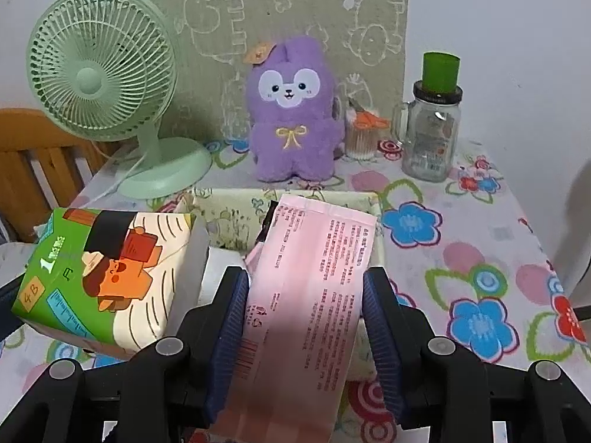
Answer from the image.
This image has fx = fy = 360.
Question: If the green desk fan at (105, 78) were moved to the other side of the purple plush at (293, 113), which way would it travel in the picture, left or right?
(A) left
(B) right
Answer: (B) right

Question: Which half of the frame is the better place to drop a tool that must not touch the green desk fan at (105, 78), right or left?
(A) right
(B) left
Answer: (A) right

